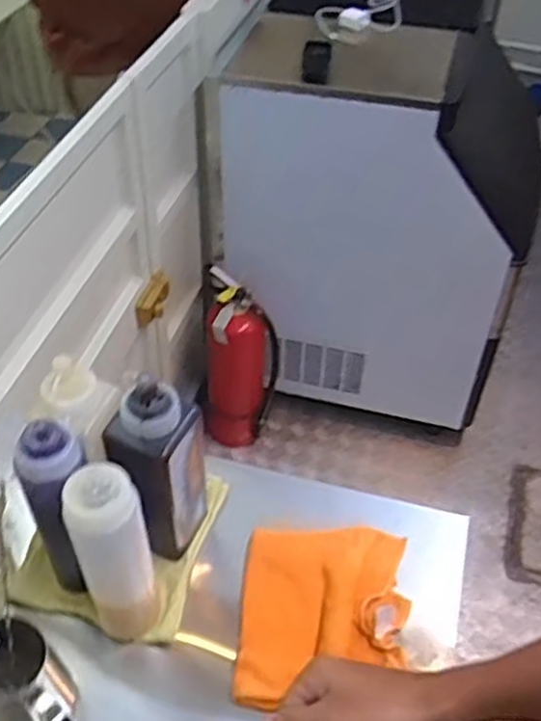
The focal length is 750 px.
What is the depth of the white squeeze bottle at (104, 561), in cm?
70.9
